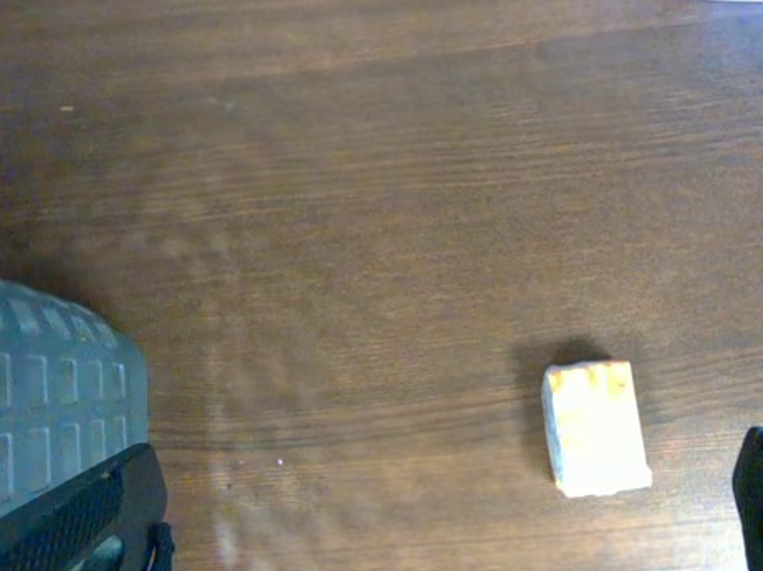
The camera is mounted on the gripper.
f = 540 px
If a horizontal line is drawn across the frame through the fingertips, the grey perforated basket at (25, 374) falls above it.
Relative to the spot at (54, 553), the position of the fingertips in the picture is higher.
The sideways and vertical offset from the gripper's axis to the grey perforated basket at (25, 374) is 18.5cm left and 7.1cm down.
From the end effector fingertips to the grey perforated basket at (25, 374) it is 23.5cm.
